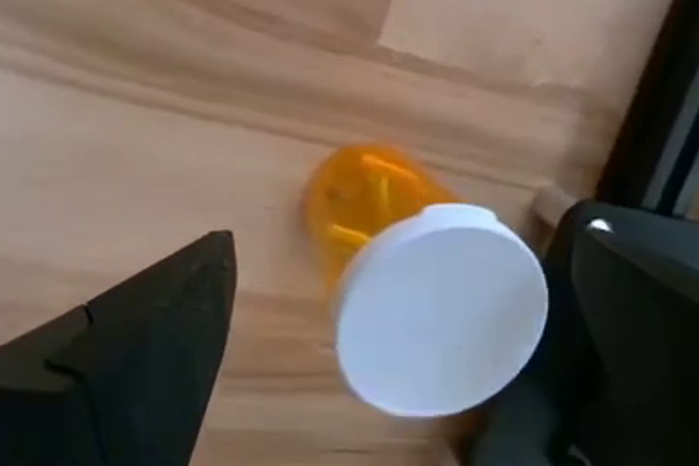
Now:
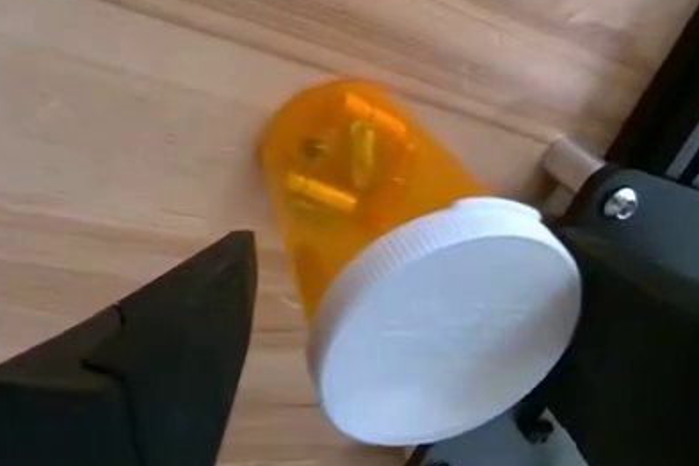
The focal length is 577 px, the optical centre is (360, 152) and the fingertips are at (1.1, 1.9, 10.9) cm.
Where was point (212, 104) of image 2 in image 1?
[253, 179]
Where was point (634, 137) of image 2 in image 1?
[611, 179]
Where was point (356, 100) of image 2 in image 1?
[371, 157]
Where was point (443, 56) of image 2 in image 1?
[430, 123]
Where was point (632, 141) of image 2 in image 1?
[611, 183]
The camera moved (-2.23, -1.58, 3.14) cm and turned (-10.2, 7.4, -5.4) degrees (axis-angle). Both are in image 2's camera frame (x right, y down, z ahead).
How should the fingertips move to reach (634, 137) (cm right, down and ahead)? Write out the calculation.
In image 1: (611, 179)
Lens distortion: small
With the camera's turn undone = (611, 179) rotated by (10.2, -7.4, 5.4) degrees = (529, 96)
Parallax in x = 529 - 634 = -105 px
Pixels from centre = 529 - 360 = 169 px
Depth = (focal length * move right - pixels from centre * move ahead) / parallax = (577 * (-2.23) - 169 * 3.14) / (-105) = (-1286.71 - 530.66) / (-105) = -1817.37 / (-105) = 17.3 cm
Right of the camera = (x - centre x) * depth / focal length = (634 - 360) * 17.3 / 577 = 8.2 cm
Down from the camera = (y - centre y) * depth / focal length = (137 - 152) * 17.3 / 577 = -0.4 cm
Offset = (right, down, depth) - fingertips = (8.2, -0.4, 17.3) - (1.1, 1.9, 10.9) = (7.1, -2.3, 6.4) cm
Would closing now pinch that exact spot? no
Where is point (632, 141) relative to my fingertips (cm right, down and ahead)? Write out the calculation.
In image 1: (611, 183)
Lens distortion: small
With the camera's turn undone = (611, 183) rotated by (10.2, -7.4, 5.4) degrees = (528, 100)
Parallax in x = 528 - 632 = -104 px
Pixels from centre = 528 - 360 = 168 px
Depth = (focal length * move right - pixels from centre * move ahead) / parallax = (577 * (-2.23) - 168 * 3.14) / (-104) = (-1286.71 - 527.52) / (-104) = -1814.23 / (-104) = 17.4 cm
Right of the camera = (x - centre x) * depth / focal length = (632 - 360) * 17.4 / 577 = 8.2 cm
Down from the camera = (y - centre y) * depth / focal length = (141 - 152) * 17.4 / 577 = -0.3 cm
Offset = (right, down, depth) - fingertips = (8.2, -0.3, 17.4) - (1.1, 1.9, 10.9) = (7.1, -2.2, 6.5) cm
Would closing now pinch that exact spot? no
